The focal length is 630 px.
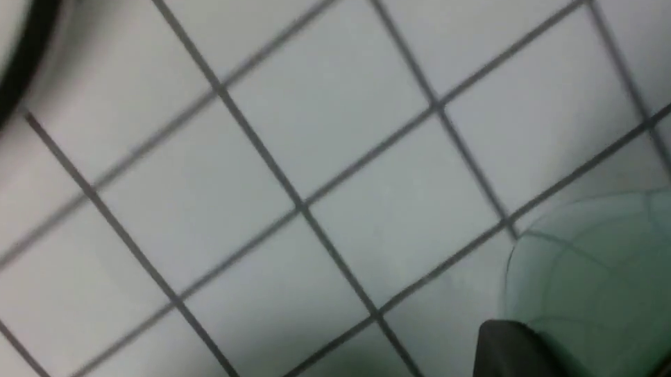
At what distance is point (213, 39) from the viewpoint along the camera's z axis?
0.558ft

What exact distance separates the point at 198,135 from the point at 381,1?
2.46 inches

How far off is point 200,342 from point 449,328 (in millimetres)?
78

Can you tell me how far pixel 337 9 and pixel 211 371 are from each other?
11.5 cm

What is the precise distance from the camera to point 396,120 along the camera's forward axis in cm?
18.2

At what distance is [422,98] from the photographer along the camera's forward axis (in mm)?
182

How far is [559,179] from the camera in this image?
7.57 inches

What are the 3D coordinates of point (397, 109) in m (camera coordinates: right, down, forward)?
(0.018, -0.022, 0.181)

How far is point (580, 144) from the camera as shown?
0.191 meters

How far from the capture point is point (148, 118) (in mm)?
173

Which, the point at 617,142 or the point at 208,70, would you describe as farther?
the point at 617,142

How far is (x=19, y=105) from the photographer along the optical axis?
148mm

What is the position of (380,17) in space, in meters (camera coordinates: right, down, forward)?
(0.012, -0.047, 0.174)

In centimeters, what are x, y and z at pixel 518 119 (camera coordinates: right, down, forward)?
(5.3, -2.0, 18.6)

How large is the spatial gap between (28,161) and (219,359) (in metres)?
0.081

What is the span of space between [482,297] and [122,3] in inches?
5.33

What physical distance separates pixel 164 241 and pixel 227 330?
34mm

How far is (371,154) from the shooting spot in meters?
0.184

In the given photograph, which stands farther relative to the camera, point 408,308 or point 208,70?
point 408,308

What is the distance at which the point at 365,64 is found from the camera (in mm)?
177
